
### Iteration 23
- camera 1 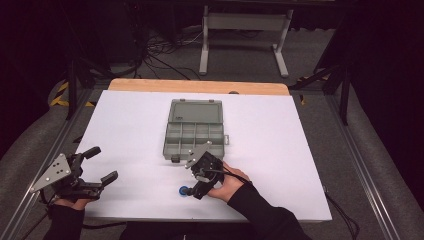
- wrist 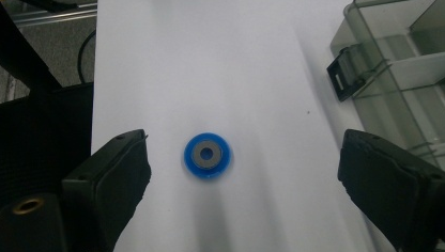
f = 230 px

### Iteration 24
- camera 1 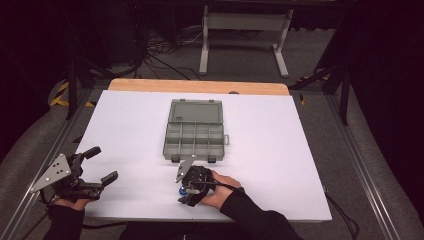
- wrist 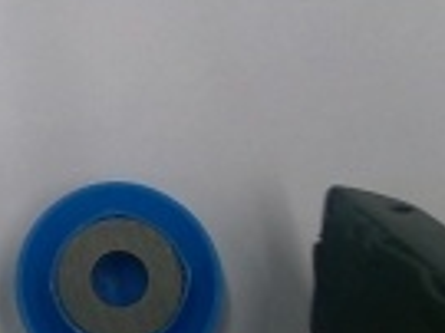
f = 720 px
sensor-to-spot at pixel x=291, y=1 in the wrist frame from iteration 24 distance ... 13cm
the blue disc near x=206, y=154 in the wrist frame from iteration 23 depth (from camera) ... 15cm
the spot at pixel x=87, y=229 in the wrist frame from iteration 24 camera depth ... 10cm
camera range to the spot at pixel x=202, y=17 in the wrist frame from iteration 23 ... 20cm
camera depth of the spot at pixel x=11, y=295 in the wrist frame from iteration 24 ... 10cm
